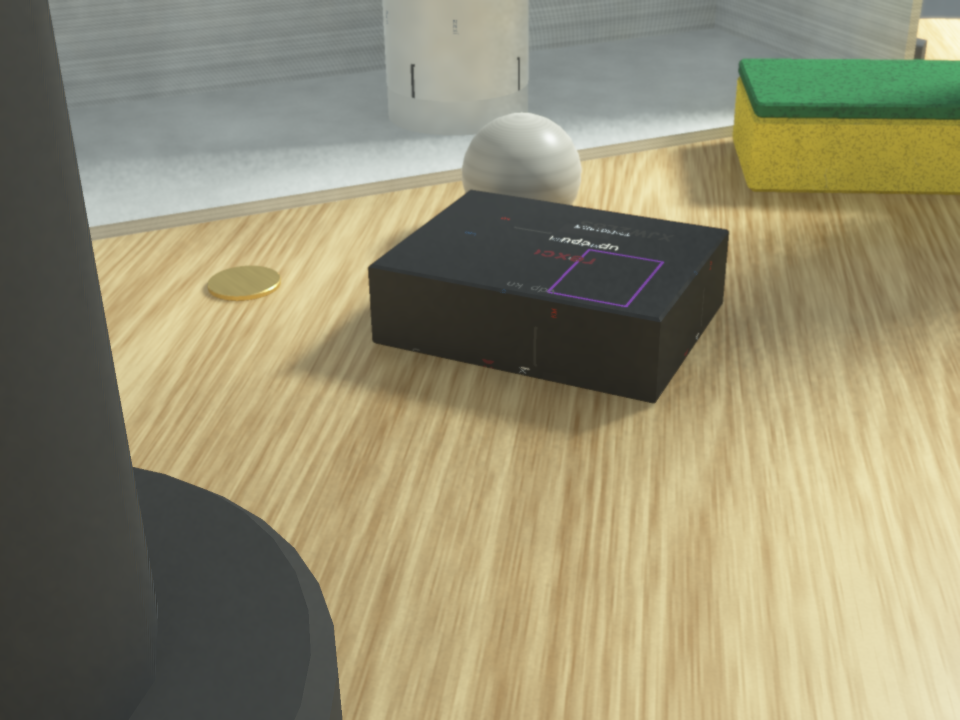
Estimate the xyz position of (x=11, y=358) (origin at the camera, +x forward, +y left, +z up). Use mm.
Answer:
(146, 56, 0)

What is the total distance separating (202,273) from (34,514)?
0.267m

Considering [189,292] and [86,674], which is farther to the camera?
[189,292]

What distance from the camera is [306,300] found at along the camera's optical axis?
39.5 cm

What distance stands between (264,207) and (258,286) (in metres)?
0.072

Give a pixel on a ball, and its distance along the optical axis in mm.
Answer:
[523,160], 413 mm

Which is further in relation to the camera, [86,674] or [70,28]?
[70,28]

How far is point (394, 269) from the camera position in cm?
35.2

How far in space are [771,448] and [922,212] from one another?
0.184 metres

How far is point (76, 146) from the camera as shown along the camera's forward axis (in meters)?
0.519

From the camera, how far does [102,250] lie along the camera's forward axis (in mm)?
433

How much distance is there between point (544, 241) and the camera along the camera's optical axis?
0.367 m

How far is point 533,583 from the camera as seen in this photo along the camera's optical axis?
267 mm

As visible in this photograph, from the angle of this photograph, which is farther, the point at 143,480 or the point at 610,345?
the point at 610,345

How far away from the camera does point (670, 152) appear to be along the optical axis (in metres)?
0.518

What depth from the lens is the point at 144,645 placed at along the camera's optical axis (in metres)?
0.188

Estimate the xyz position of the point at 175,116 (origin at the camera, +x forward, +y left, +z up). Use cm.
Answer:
(55.5, 13.9, 11.1)

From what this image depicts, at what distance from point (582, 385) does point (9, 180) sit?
217 mm
